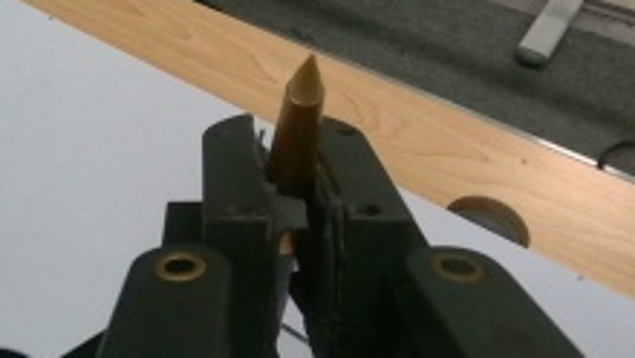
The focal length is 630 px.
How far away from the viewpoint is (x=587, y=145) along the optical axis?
1308mm

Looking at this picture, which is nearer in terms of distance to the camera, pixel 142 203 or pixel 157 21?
pixel 142 203

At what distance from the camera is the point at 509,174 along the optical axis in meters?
0.421

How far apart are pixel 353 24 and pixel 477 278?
1.478 metres

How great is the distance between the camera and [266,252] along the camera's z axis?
80 millimetres

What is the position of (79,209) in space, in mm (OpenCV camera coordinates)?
(-139, 18, 351)

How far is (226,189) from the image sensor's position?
0.282 ft

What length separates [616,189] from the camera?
1.379ft

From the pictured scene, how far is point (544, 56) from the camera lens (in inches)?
55.94

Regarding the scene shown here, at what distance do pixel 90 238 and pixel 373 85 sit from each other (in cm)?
23.3

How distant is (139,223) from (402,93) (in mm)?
215

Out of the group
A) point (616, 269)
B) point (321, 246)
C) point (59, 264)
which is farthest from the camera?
point (616, 269)

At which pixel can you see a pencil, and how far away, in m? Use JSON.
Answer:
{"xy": [295, 119], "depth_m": 0.091}

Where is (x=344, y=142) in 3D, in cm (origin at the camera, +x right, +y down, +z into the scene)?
(0.4, -0.6, 9.9)

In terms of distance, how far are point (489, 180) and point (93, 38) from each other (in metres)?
0.295

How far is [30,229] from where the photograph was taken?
0.340 m

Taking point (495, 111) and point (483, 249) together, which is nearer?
point (483, 249)

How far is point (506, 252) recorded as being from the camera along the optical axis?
35.7 centimetres
